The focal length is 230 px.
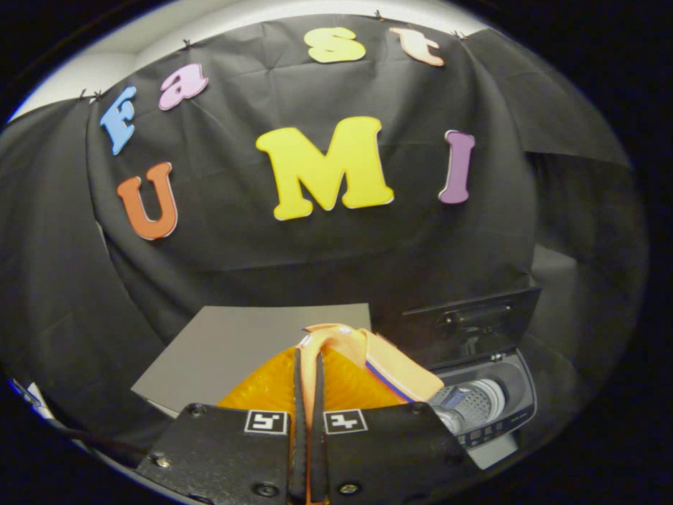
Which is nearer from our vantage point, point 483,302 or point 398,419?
point 398,419

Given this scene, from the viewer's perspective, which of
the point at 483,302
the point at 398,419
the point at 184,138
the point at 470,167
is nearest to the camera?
the point at 398,419

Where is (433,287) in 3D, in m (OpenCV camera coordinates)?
(0.372, 0.148, 0.819)

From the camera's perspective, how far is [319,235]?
69.6cm

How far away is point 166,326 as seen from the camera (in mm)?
785

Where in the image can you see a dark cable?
(89,438)

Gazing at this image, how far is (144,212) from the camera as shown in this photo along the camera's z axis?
601 mm

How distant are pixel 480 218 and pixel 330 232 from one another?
0.551 meters

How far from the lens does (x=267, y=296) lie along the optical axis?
2.523 ft

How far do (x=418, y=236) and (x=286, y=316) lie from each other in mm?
525

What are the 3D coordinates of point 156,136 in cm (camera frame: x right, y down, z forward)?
(-58.9, -46.3, 49.6)

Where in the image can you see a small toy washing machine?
(508, 415)

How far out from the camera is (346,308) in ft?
1.388

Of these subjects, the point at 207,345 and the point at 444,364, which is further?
the point at 444,364

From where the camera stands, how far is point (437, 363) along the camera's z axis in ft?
1.420

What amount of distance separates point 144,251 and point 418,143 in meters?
1.053

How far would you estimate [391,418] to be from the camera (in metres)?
0.060

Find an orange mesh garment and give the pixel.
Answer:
(347, 380)

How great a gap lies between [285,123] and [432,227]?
0.586m

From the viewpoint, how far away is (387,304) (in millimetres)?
833
